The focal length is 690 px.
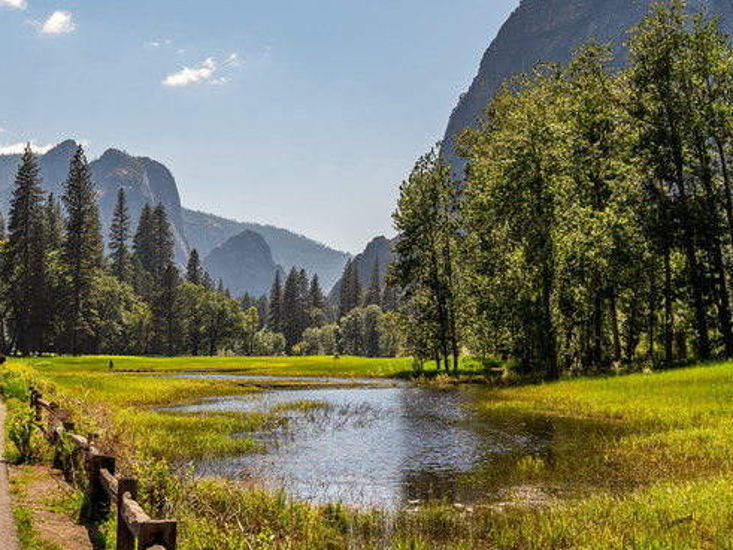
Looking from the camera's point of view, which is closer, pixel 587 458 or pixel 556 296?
pixel 587 458

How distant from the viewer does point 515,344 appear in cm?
4230

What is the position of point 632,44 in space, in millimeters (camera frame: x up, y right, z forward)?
(11658, 13303, 35772)

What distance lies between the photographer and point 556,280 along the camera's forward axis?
128 feet

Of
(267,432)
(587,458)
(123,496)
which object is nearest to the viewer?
(123,496)

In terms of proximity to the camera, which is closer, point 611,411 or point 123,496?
point 123,496

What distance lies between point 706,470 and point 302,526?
881 cm

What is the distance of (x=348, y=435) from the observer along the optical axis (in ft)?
67.7

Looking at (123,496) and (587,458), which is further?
(587,458)

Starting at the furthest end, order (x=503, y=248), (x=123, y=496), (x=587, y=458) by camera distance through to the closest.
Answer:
(x=503, y=248)
(x=587, y=458)
(x=123, y=496)

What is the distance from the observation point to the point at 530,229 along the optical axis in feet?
129

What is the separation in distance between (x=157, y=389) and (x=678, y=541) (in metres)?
28.7

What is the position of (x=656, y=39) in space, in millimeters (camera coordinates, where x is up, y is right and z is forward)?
(11564, 14111, 34909)

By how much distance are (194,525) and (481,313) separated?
39297mm

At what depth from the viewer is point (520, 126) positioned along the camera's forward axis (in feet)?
134

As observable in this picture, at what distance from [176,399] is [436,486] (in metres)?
20.4

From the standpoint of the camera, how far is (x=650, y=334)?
44571mm

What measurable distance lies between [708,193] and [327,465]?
90.0 feet

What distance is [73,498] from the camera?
10250mm

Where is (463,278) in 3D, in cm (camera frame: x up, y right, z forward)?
(-25, 697, 5109)

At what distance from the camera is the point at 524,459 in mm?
15377

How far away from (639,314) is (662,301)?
1600 millimetres

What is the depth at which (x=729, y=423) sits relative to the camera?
18237mm
